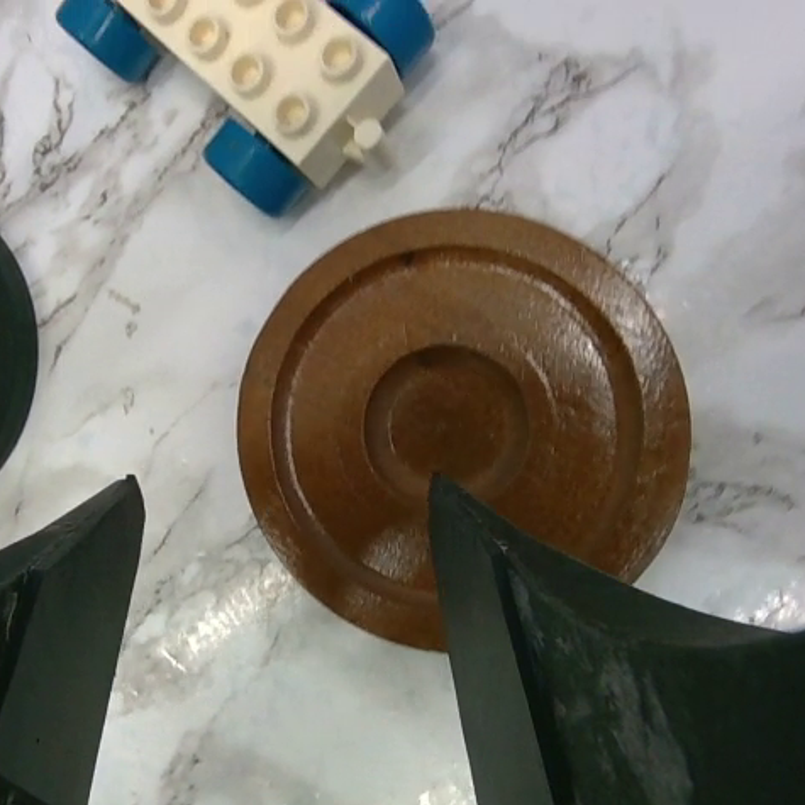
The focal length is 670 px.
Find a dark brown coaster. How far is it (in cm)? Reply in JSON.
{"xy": [466, 346], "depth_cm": 16.3}
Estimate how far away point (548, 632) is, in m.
0.07
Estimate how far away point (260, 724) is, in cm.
19.0
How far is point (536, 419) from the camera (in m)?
0.16
